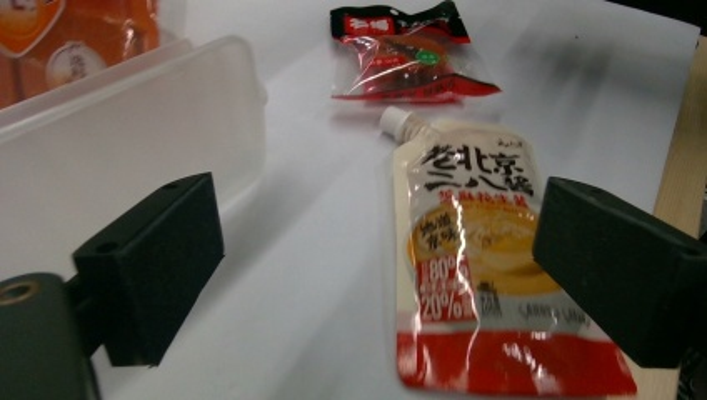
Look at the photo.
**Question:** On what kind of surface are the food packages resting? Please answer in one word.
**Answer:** Table

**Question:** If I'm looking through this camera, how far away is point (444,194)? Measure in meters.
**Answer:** 0.186 meters

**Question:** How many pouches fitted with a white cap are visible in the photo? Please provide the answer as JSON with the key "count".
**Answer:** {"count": 1}

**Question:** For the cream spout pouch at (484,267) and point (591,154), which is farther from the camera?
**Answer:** point (591,154)

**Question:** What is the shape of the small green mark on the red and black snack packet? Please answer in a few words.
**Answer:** A small oval

